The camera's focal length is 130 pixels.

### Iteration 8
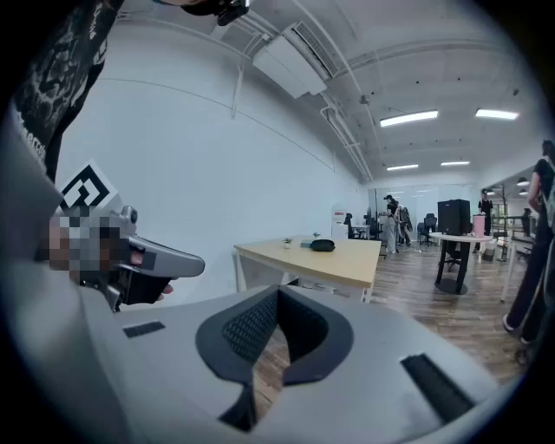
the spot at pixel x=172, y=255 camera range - 105 millimeters

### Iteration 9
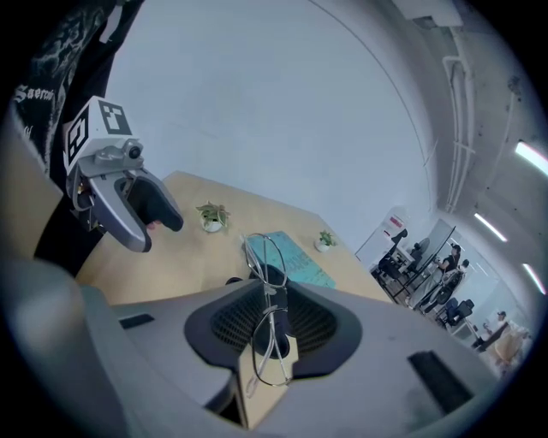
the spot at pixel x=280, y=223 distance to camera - 594 millimeters
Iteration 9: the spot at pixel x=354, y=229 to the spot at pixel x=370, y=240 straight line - 570 millimeters
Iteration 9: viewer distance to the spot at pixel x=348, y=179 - 995 millimeters
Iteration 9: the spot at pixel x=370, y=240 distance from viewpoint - 1666 millimeters
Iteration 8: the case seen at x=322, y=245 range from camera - 872 millimeters
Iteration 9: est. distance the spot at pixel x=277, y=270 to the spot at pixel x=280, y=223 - 339 millimeters
